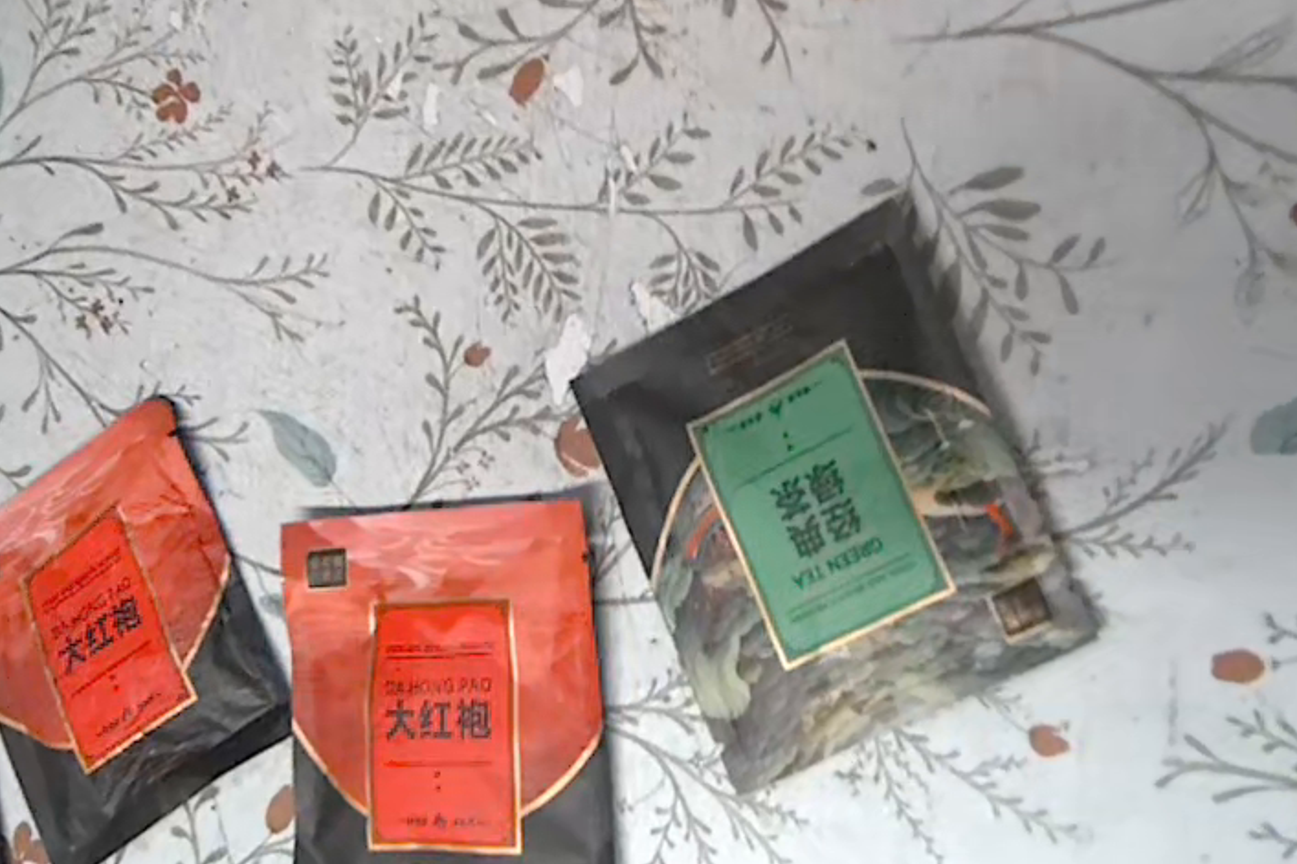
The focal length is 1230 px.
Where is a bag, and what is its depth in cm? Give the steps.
Location: (842, 529)
Endpoints: (650, 573), (1001, 418)
Size in the image = √((1001 - 650)² + (573 - 418)²) = 384 px
Physical size ≈ 8.0 cm
Depth = focal length × physical size / size in the image = 1230 × 8.0 / 384 = 25.6 cm
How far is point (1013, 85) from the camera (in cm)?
25.1
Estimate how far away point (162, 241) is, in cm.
31.9
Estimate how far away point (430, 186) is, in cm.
29.5
